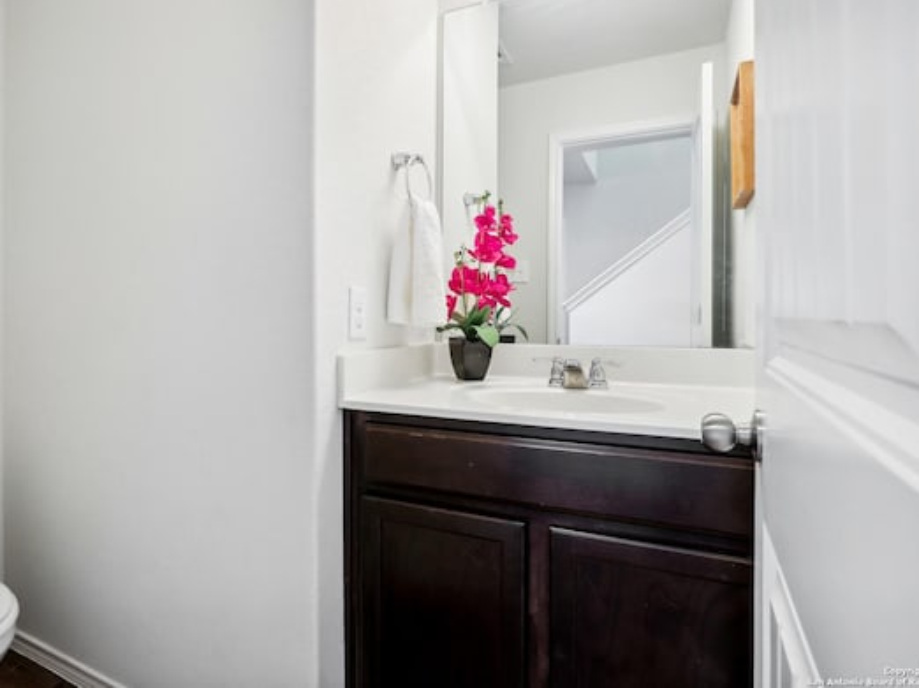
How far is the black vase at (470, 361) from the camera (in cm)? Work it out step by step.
Edges: (465, 336), (465, 381)
True span ~ 13.5 cm
Span in pixels = 381 - 336 = 45 px
Focal length ~ 550 px
Depth = focal length * true span / span in pixels = 550 * 13.5 / 45 = 165.0 cm
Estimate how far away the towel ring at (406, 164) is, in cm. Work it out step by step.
Edges: (391, 153), (433, 185)
True span ~ 14.9 cm
Span in pixels = sqrt((433 - 391)**2 + (185 - 153)**2) = 53 px
Depth = focal length * true span / span in pixels = 550 * 14.9 / 53 = 154.6 cm
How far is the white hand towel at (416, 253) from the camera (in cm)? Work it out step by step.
Edges: (420, 196), (415, 326)
True span ~ 35.2 cm
Span in pixels = sqrt((420 - 415)**2 + (326 - 196)**2) = 130 px
Depth = focal length * true span / span in pixels = 550 * 35.2 / 130 = 148.9 cm
